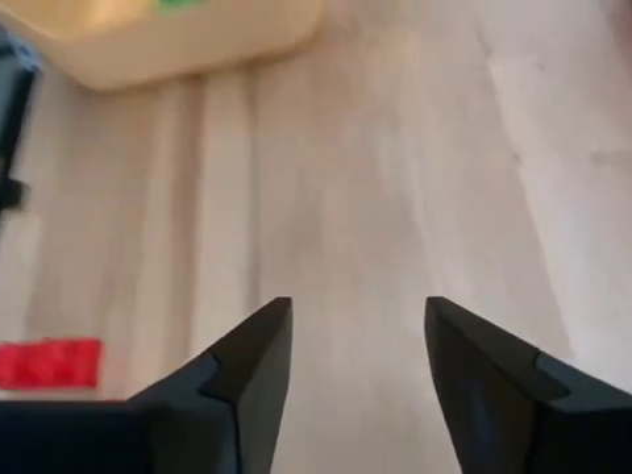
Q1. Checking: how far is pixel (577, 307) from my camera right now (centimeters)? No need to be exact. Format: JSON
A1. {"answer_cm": 25}

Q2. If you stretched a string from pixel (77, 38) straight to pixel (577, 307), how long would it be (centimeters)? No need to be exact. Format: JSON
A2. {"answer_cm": 40}

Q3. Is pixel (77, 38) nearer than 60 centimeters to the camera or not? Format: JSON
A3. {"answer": true}

